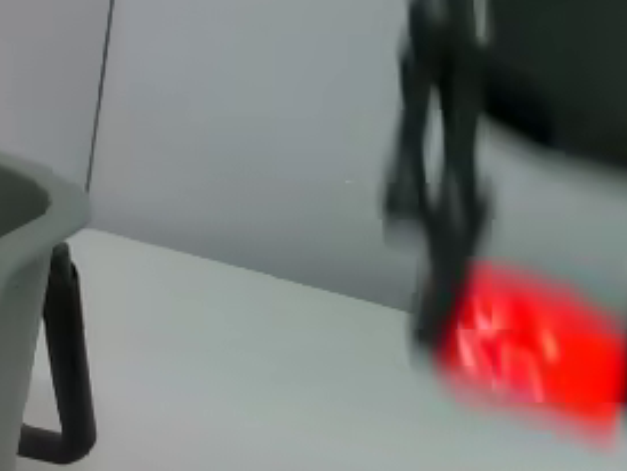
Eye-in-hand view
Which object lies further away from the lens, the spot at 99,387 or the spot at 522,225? I'd go with the spot at 522,225.
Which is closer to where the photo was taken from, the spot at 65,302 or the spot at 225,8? Looks like the spot at 65,302.
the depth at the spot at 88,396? The camera is 57.0 cm from the spot at 88,396.
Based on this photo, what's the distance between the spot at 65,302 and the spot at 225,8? The distance is about 38.8 cm.
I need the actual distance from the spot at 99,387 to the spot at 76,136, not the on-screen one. roughly 27.7 cm
